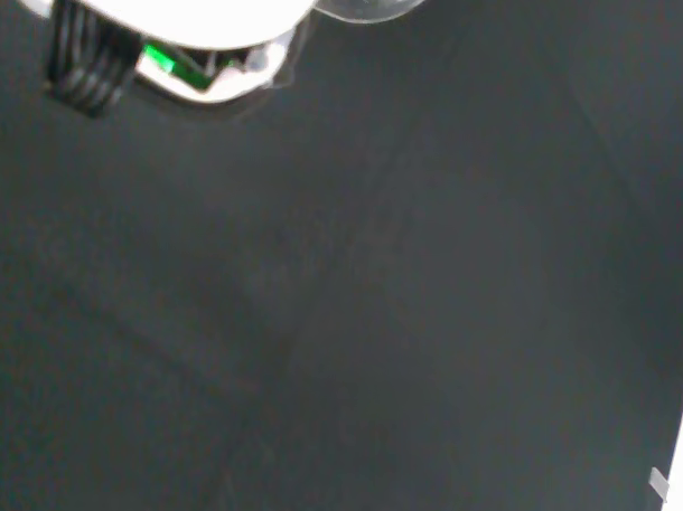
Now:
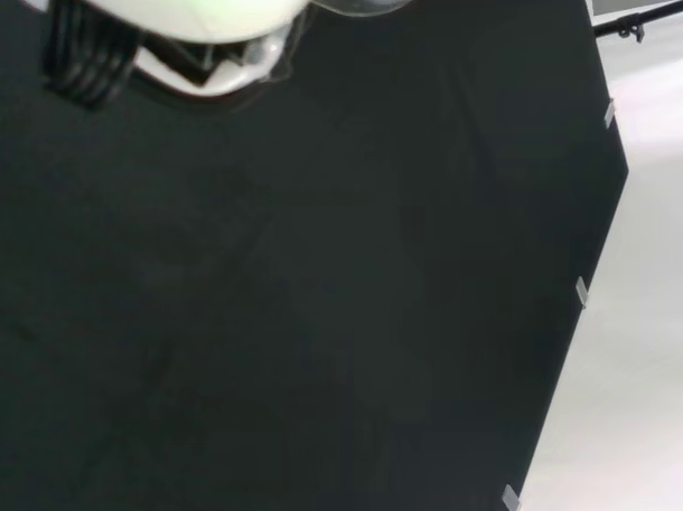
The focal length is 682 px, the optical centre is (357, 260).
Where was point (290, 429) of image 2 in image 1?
[413, 422]
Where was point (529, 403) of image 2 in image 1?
[666, 378]
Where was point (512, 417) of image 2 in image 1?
[650, 395]
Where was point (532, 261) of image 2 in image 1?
[650, 226]
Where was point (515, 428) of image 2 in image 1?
[655, 407]
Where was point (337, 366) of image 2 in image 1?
[453, 354]
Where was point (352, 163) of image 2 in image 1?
[442, 145]
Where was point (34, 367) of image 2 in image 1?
[157, 376]
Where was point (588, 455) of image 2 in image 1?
out of view
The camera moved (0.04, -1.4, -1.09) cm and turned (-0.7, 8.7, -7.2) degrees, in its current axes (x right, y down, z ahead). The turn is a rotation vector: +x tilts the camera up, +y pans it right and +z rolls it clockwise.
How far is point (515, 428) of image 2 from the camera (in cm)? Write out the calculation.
Same point in image 1: (655, 407)
Lens distortion: small
Without the rotation = (655, 407) rotated by (0.7, -8.7, 7.2) degrees = (519, 419)
Parallax in y = 419 − 428 = -9 px, too small to triangulate
Depth by eye ≈ 75.2 cm
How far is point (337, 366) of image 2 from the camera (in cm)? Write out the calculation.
Same point in image 1: (453, 354)
Lens distortion: small
Without the rotation = (453, 354) rotated by (0.7, -8.7, 7.2) degrees = (337, 349)
Parallax in y = 349 − 366 = -17 px
Pixels from centre = 349 − 260 = 89 px
Depth = (focal length × move down − pixels from centre × move ahead) / parallax = (682 × (-1.4) − 89 × (-1.09)) / (-17) = (-954.8 − (-97.01)) / (-17) = -857.79 / (-17) = 50.5 cm
